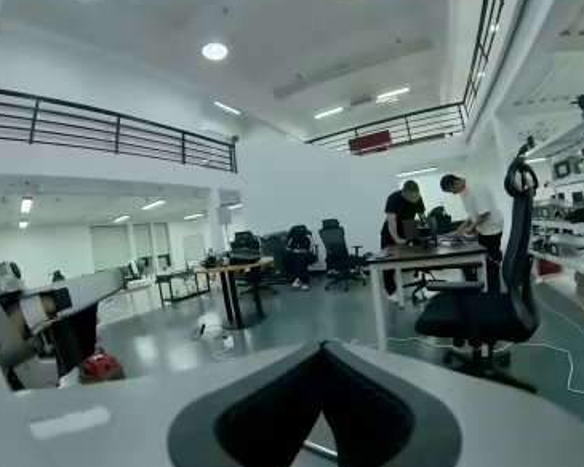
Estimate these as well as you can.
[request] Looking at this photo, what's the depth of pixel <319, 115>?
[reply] 8.32 m
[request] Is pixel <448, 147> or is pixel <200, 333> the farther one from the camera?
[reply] Pixel <448, 147>
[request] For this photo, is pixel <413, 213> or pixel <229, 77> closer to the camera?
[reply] Pixel <413, 213>
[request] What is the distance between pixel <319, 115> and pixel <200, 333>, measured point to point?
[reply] 8.16 m
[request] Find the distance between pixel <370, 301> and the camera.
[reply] 2.81 m
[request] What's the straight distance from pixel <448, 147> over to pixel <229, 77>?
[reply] 5.94 m
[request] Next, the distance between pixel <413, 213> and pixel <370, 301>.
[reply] 1.20 m
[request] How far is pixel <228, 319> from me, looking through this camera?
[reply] 3.00 m
